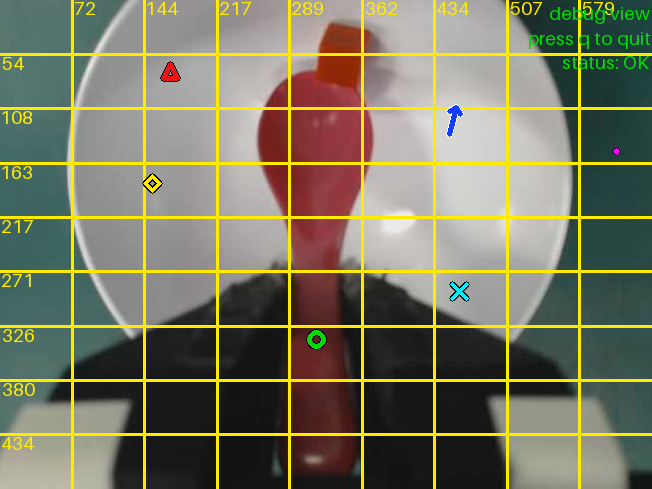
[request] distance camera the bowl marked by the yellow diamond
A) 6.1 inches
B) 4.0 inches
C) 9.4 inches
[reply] C
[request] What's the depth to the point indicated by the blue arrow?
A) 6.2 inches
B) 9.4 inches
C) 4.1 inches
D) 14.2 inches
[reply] B
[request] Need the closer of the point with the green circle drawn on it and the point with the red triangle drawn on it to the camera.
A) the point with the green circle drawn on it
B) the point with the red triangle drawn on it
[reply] A
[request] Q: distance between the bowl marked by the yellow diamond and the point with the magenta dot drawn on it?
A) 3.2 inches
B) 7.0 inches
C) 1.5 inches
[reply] B
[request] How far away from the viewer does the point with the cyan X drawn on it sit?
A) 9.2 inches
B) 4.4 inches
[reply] A
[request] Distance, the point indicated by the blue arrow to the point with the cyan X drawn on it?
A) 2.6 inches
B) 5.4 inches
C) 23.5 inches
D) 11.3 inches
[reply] A
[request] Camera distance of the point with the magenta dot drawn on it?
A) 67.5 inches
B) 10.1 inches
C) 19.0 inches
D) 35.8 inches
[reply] B
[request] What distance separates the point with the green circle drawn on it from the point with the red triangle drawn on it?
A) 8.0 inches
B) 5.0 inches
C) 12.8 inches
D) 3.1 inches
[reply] B
